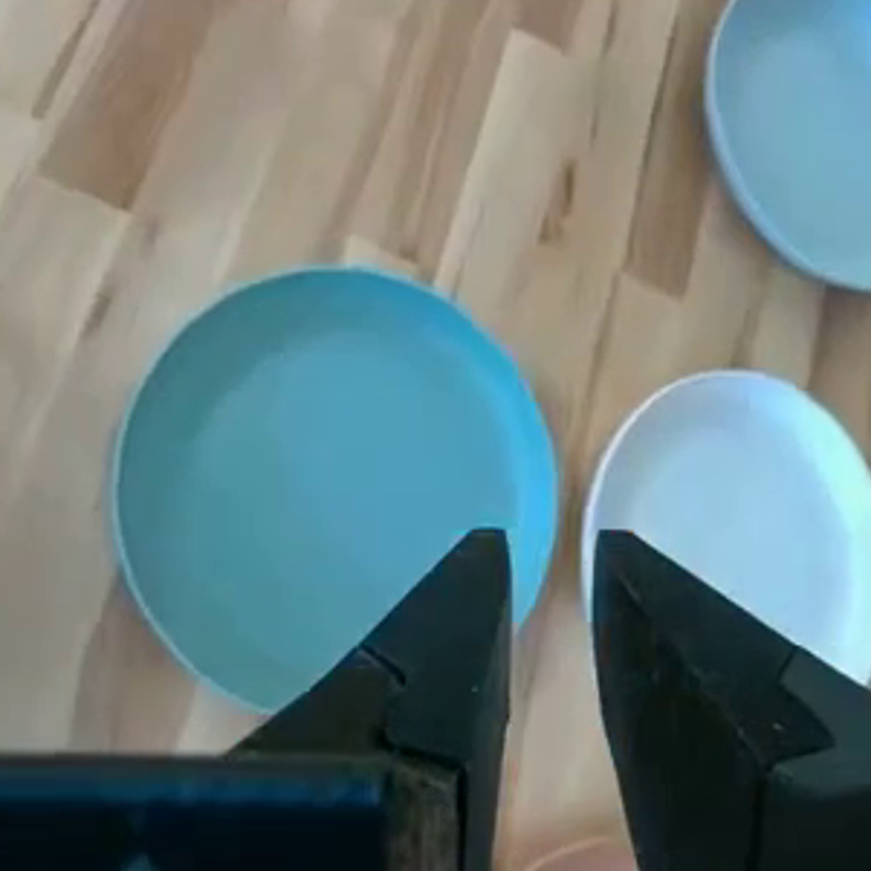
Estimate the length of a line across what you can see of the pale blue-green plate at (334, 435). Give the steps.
Physical size ≈ 18.5 cm
Edge pixels: (120, 546), (532, 402)
Size in the image = sqrt((532 - 120)^2 + (546 - 402)^2) = 436 px
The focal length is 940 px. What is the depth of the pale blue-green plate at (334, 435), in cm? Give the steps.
Distance from the camera = focal length * physical size / size in the image = 940 * 18.5 / 436 = 39.9 cm
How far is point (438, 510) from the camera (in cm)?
41.7
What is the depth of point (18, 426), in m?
0.354
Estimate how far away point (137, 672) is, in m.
0.356
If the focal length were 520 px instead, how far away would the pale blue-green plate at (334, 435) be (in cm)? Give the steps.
Distance from the camera = focal length * physical size / size in the image = 520 * 18.5 / 436 = 22.1 cm
